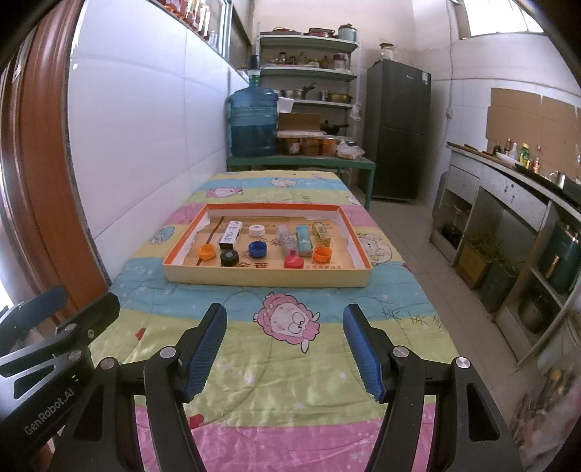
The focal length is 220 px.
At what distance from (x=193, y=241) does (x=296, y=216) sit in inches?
8.82

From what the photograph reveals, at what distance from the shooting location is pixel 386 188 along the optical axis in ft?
6.750

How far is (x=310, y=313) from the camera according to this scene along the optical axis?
10.42 inches

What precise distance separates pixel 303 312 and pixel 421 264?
1.253m

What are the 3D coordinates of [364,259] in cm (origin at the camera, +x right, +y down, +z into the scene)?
(11.6, 1.5, 31.9)

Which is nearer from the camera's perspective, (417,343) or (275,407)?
(275,407)

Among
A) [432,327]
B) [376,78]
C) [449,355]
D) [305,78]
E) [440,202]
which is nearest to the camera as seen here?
[449,355]

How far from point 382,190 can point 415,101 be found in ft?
3.315

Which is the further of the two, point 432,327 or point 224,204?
point 224,204

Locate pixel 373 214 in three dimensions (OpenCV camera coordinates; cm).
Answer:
(75.5, -30.0, 182.6)

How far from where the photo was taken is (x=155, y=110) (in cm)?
38.1

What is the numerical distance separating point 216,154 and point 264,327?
34.92 inches

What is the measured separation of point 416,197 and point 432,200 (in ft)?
0.799

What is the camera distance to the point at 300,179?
2.500 ft

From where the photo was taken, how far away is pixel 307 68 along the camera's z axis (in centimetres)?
162.0

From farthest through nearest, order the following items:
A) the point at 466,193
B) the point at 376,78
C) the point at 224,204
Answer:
the point at 376,78
the point at 466,193
the point at 224,204

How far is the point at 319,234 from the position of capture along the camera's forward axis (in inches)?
15.41

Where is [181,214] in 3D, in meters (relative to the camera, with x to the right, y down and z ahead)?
(-0.260, -0.086, 0.508)

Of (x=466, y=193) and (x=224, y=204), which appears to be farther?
(x=466, y=193)

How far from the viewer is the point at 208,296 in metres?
0.282

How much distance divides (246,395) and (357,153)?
124.0cm

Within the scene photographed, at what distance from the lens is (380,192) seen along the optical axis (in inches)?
81.95

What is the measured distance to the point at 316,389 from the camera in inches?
7.13
